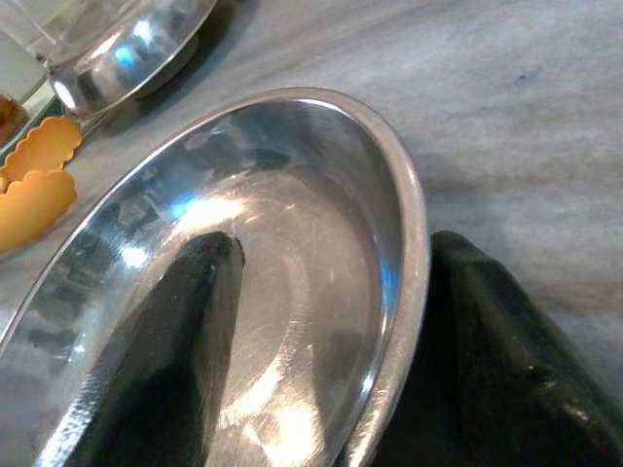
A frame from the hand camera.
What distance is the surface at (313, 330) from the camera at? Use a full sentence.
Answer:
The depth of the surface at (313, 330) is 122 mm.
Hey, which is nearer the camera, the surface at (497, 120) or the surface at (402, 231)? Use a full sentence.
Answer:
Between the surface at (497, 120) and the surface at (402, 231), the one more in the foreground is the surface at (402, 231).
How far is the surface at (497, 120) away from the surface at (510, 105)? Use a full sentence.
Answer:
The real-world distance between the surface at (497, 120) and the surface at (510, 105) is approximately 6 mm.
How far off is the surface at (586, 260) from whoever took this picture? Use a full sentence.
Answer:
As far as I can tell, the surface at (586, 260) is 87 mm from the camera.
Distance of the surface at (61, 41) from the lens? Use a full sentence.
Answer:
The surface at (61, 41) has a depth from the camera of 342 mm.
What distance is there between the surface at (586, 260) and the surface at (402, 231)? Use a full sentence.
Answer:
The straight-line distance between the surface at (586, 260) and the surface at (402, 231) is 44 mm.
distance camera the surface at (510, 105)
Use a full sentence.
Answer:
The depth of the surface at (510, 105) is 120 mm.
